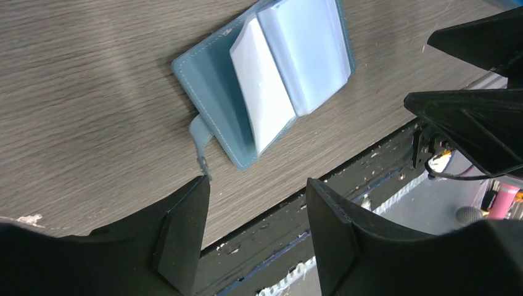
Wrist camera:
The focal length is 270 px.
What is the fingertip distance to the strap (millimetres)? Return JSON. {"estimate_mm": 68}
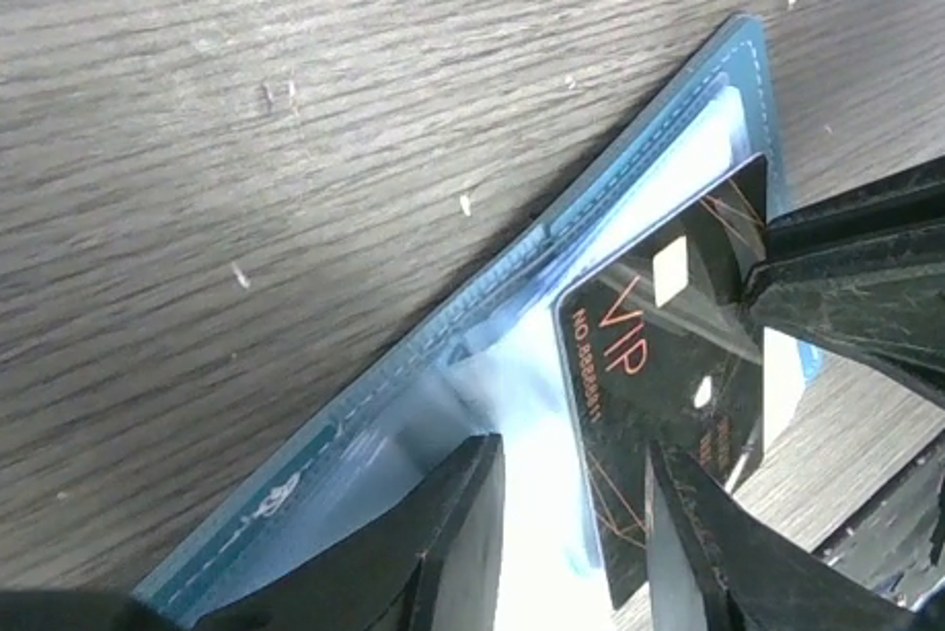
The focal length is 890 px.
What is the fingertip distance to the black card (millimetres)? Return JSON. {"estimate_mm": 30}
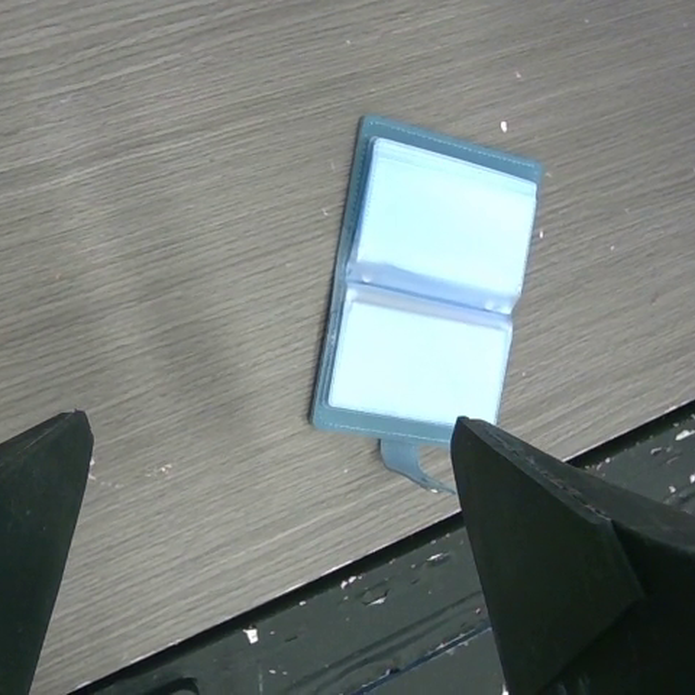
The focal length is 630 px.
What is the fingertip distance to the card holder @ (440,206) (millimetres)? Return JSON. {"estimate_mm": 203}
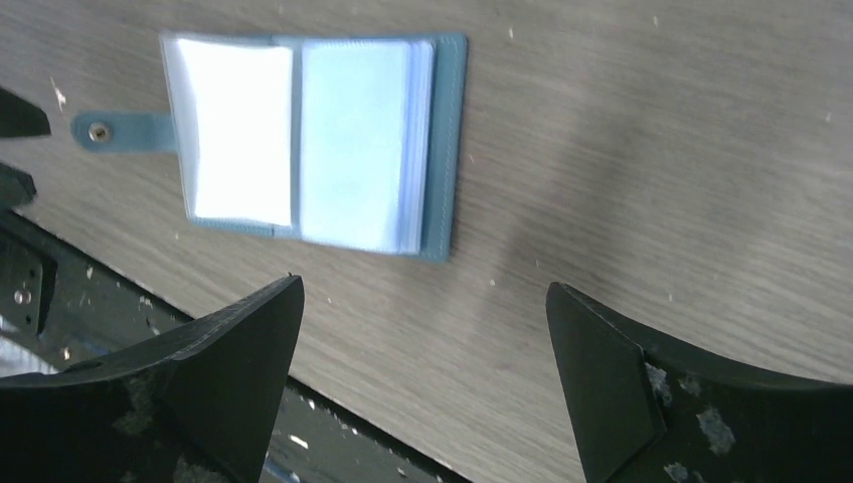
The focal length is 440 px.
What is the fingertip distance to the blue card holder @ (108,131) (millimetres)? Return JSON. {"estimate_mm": 194}
